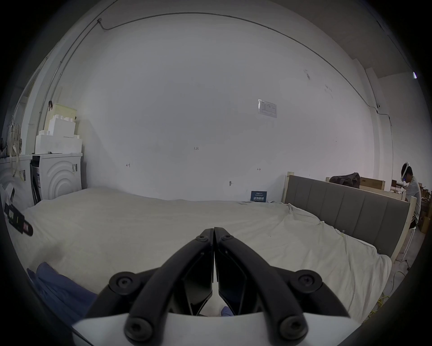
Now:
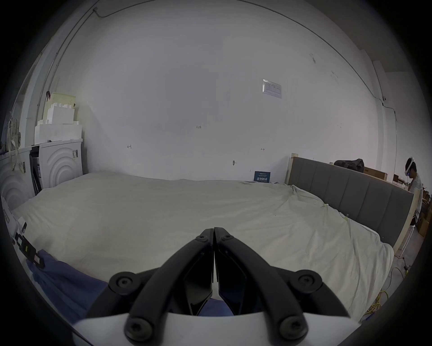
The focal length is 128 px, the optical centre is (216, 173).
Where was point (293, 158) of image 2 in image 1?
[289, 176]
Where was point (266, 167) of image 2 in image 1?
[262, 187]
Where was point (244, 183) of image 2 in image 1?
[240, 203]
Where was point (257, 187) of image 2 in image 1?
[253, 207]
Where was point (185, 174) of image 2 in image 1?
[182, 195]
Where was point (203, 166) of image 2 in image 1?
[200, 187]
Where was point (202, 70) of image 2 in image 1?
[199, 91]
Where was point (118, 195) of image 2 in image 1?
[116, 214]
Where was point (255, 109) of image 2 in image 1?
[251, 130]
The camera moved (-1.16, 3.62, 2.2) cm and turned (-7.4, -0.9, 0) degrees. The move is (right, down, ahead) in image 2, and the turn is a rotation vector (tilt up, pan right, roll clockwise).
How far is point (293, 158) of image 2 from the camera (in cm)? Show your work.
Same point in image 1: (289, 176)
Lens distortion: too large to triangulate
Depth ≈ 111.5 cm
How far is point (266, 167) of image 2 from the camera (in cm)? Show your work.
Same point in image 1: (262, 187)
Lens distortion: small
With the camera's turn undone = (262, 187) rotated by (7.4, 0.9, 0) degrees = (264, 170)
Parallax in y = 170 − 167 = 3 px, too small to triangulate
Depth ≈ 121.1 cm
